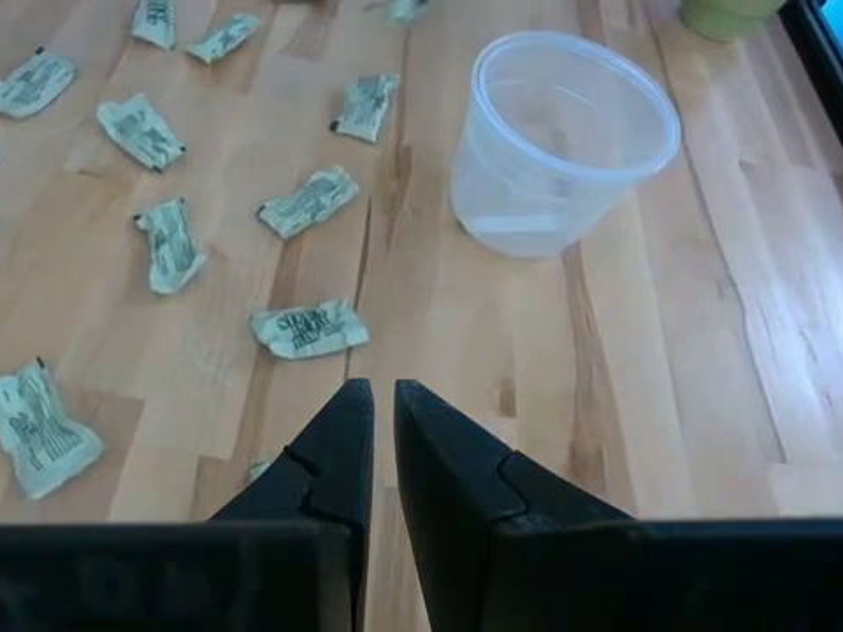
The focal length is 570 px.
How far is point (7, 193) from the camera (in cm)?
30.2
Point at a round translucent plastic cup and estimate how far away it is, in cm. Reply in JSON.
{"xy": [573, 122], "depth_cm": 33.0}
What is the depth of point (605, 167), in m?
0.33
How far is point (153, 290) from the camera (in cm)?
28.1
